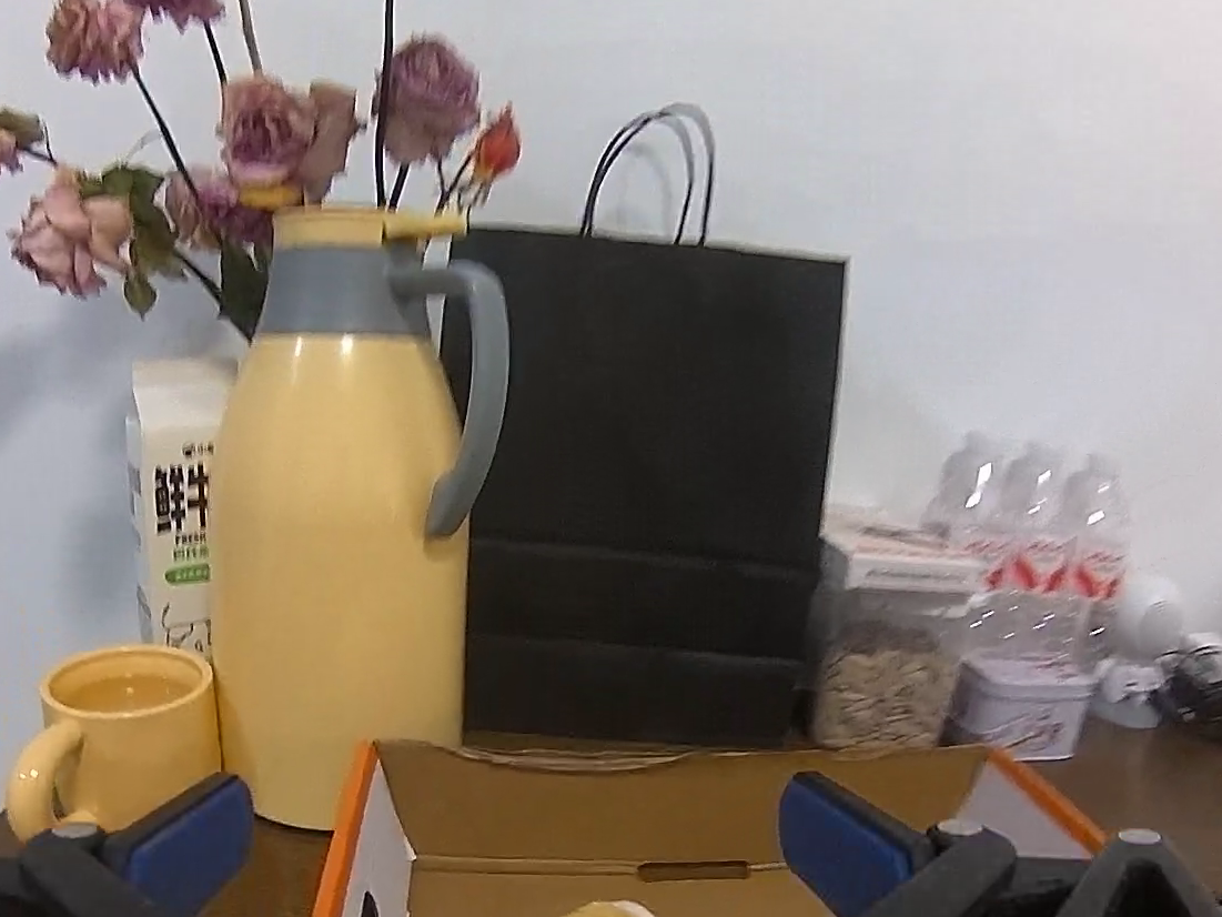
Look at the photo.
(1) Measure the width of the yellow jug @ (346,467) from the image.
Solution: approx. 5.0 in
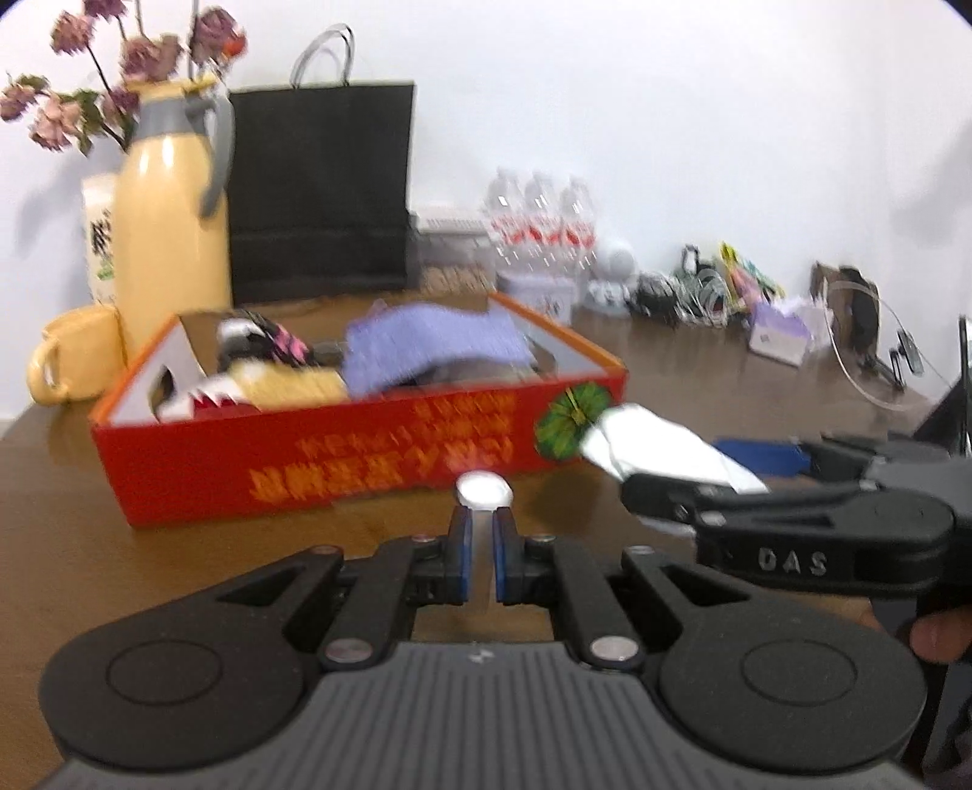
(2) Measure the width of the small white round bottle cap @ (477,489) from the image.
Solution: approx. 1.3 in
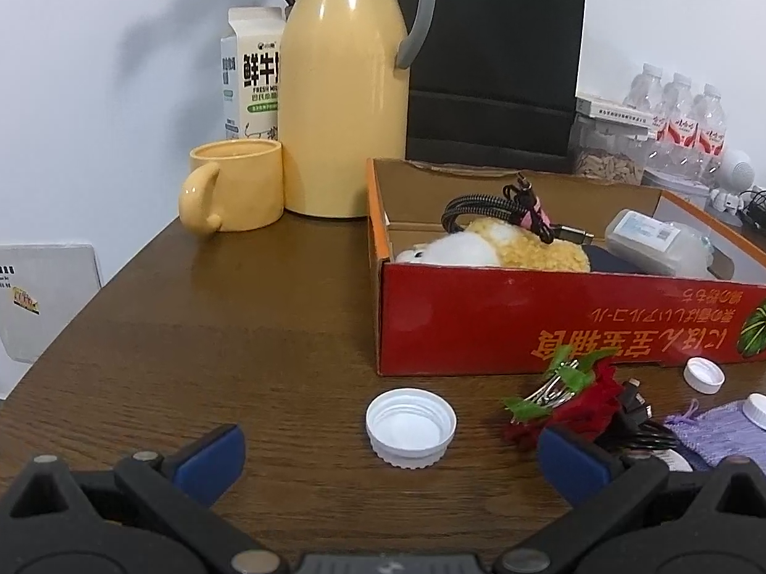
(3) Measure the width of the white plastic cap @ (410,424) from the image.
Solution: approx. 1.6 in
